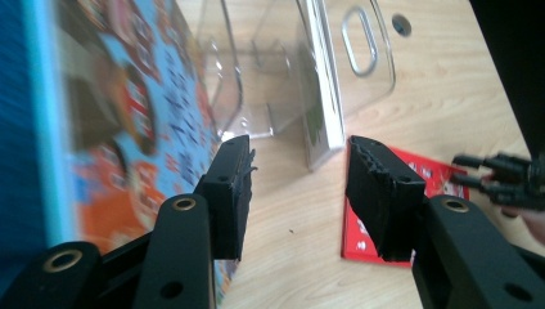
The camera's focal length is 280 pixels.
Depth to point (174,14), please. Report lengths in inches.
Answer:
9.9in
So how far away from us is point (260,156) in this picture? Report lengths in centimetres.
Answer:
36.6cm
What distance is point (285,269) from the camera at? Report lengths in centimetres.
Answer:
34.4cm
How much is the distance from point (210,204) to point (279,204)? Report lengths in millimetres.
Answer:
288mm
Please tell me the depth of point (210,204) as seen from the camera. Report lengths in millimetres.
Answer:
78mm
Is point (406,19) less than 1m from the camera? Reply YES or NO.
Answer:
YES
